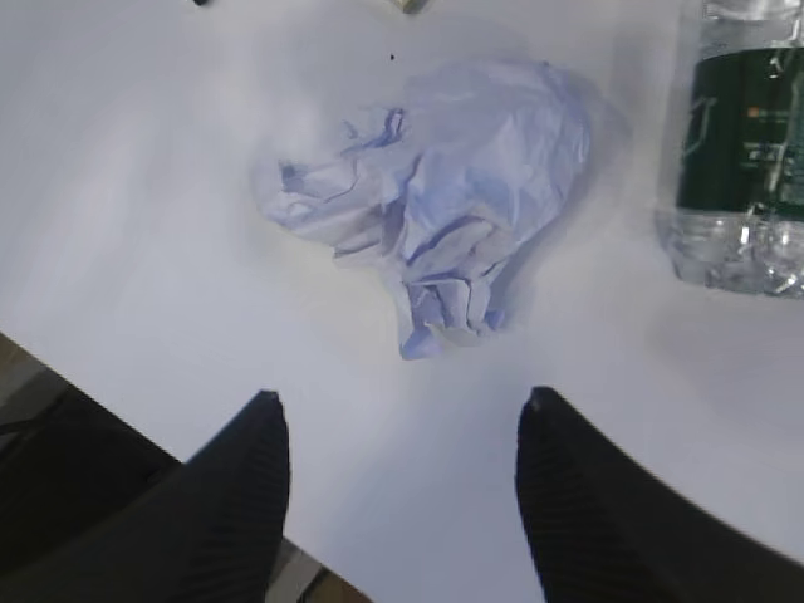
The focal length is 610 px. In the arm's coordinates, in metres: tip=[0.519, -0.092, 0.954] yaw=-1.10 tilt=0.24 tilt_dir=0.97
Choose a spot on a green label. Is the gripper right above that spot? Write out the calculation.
Green label: at (744, 150)
Spot straight below the gripper: (428, 280)
Gap right in the picture ≈ 0.105 m
Gap up in the picture ≈ 0.050 m
Picture right, in the arm's axes = (cos(yaw), sin(yaw)) = (cos(-1.10), sin(-1.10)) = (0.454, -0.891)
Picture up, in the arm's axes = (-sin(yaw), cos(yaw)) = (0.891, 0.454)
Move = gap right × picture right + gap up × picture up = 0.105 × (0.454, -0.891) + 0.050 × (0.891, 0.454) = (0.092, -0.071) m
Goal = tip + move = (0.519, -0.092) + (0.092, -0.071) = (0.611, -0.163) m
Length of the move = √(0.092² + (-0.071)²) = 0.116 m
Lined up (within 0.02 m)? 0.116 ≥ 0.02, so no
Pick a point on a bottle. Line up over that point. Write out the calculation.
Bottle: at (738, 219)
Spot straight below the gripper: (428, 280)
Gap right in the picture ≈ 0.104 m
Gap up in the picture ≈ 0.027 m
Picture right, in the arm's axes = (cos(yaw), sin(yaw)) = (cos(-1.10), sin(-1.10)) = (0.454, -0.891)
Picture up, in the arm's axes = (-sin(yaw), cos(yaw)) = (0.891, 0.454)
Move = gap right × picture right + gap up × picture up = 0.104 × (0.454, -0.891) + 0.027 × (0.891, 0.454) = (0.071, -0.080) m
Goal = tip + move = (0.519, -0.092) + (0.071, -0.080) = (0.590, -0.172) m
Length of the move = √(0.071² + (-0.080)²) = 0.107 m
Lined up to begin with (within 0.02 m)? 0.107 ≥ 0.02, so no
